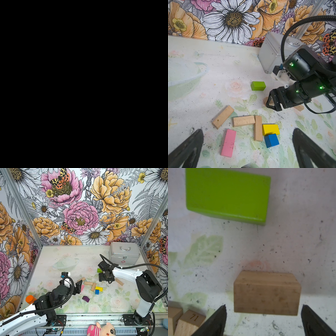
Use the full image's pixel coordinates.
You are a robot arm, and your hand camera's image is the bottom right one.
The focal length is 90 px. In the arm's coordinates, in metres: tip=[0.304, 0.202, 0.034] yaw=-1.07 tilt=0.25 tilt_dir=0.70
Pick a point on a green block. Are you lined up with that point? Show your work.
Green block: pixel (227, 195)
Going straight down, the gripper lands at: (263, 310)
Error right in the image ~ -0.025 m
Error up in the image ~ 0.096 m
Image right, in the arm's axes = (cos(yaw), sin(yaw)) = (cos(-1.07), sin(-1.07)) = (0.480, -0.877)
Image up, in the arm's axes = (-sin(yaw), cos(yaw)) = (0.877, 0.480)
Move = error right * image right + error up * image up = -0.025 * (0.480, -0.877) + 0.096 * (0.877, 0.480) = (0.072, 0.068) m
Target = tip + move = (0.304, 0.202) + (0.072, 0.068) = (0.376, 0.270) m
Distance to move = sqrt(0.072**2 + 0.068**2) = 0.099 m
Lined up (within 0.02 m)? 0.099 >= 0.02, so no
